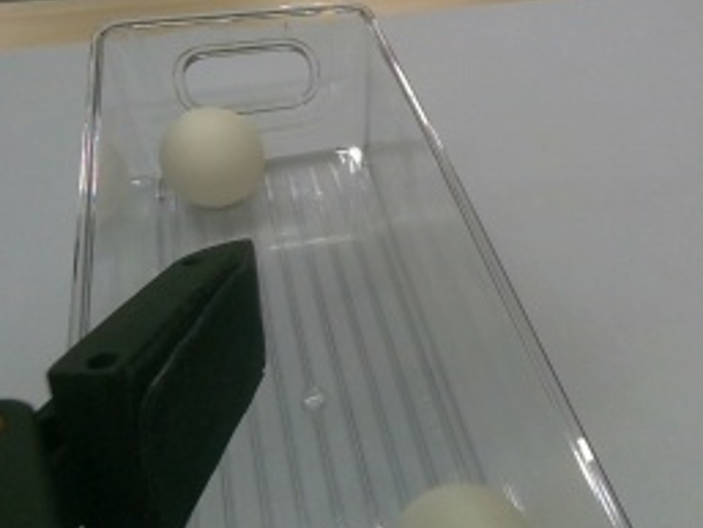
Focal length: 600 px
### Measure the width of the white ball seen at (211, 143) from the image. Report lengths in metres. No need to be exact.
That'd be about 0.04 m.

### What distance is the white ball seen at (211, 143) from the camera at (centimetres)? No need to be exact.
It's 24 cm away.

